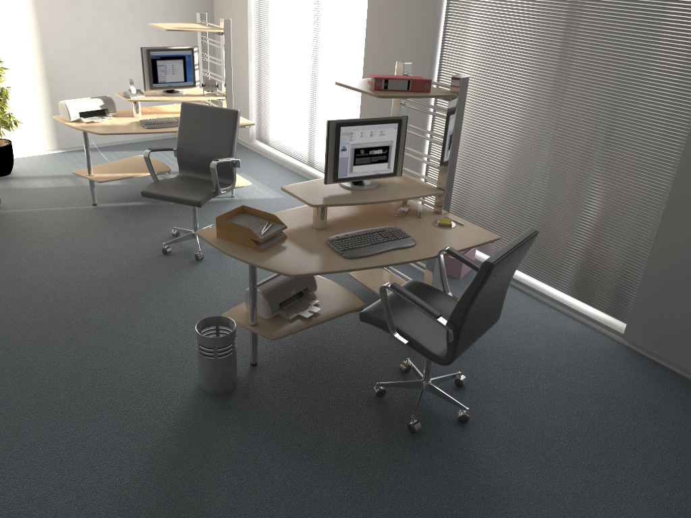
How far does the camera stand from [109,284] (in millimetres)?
4158

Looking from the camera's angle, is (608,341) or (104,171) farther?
(104,171)

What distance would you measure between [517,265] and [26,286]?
3226 mm

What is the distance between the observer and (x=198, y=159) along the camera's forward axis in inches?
182

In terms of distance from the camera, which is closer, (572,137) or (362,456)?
(362,456)

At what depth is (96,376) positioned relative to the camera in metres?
3.28

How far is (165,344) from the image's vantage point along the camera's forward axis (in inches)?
141

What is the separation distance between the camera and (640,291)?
3719 millimetres

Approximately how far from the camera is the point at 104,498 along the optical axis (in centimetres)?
257

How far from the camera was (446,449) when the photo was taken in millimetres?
2946

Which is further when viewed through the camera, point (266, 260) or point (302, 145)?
point (302, 145)

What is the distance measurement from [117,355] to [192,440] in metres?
0.86

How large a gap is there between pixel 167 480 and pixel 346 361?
123cm

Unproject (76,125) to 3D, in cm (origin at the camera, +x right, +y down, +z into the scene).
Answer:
(-225, -112, 500)

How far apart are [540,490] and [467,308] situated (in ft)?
3.07

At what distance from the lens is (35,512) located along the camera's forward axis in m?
2.48

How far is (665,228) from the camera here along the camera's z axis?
351cm

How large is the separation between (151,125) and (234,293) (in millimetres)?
1874

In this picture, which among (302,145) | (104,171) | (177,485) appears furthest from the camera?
(302,145)

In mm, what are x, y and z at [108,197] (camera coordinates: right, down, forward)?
(-2199, -573, 5549)

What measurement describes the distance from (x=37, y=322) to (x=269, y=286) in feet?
4.99

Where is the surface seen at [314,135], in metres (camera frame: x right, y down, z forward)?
(-0.32, -1.27, 6.19)

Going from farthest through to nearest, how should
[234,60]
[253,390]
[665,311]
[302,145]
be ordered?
[234,60] > [302,145] > [665,311] > [253,390]
